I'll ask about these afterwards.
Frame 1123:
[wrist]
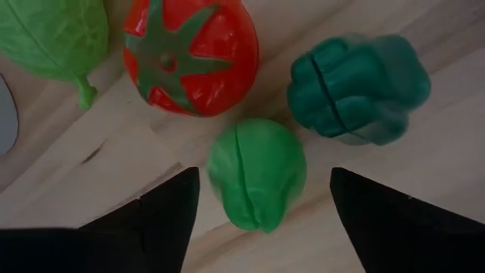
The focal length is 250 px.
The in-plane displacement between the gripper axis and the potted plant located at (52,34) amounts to 3.3 in left and 2.4 in up.
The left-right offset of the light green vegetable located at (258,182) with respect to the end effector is 0.2 in left.
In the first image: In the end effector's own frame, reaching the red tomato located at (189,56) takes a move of 1.1 in left, 2.1 in up and 0.4 in back.
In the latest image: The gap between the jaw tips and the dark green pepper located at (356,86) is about 2.2 in.
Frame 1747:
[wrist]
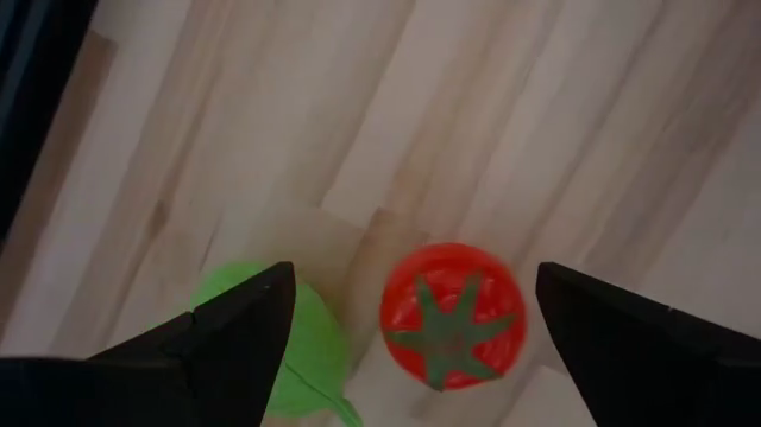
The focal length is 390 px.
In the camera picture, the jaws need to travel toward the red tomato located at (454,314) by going down.
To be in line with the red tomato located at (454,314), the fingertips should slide 0.5 in right.
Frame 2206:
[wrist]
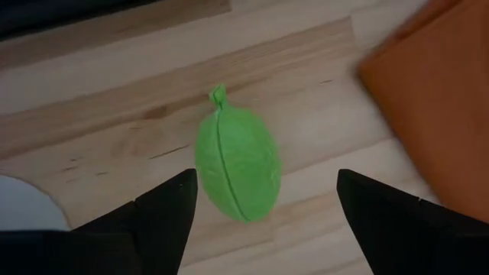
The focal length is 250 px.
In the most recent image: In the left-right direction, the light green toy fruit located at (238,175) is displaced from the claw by 0.6 in left.
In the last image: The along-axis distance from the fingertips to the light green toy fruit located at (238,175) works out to 0.9 in.
